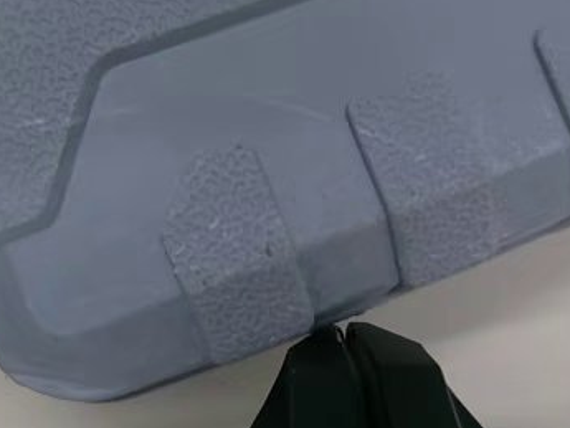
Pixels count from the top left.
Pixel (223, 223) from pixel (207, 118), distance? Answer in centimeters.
I'd say 1.2 centimeters.
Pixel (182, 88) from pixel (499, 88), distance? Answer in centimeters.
I'd say 3.7 centimeters.
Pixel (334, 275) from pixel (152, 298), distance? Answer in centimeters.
I'd say 2.1 centimeters.
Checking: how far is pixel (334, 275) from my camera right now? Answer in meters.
That's 0.076 meters.
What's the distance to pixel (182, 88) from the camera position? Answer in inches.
I'd say 3.0 inches.
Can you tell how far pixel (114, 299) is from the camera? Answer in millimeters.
The depth is 72 millimeters.
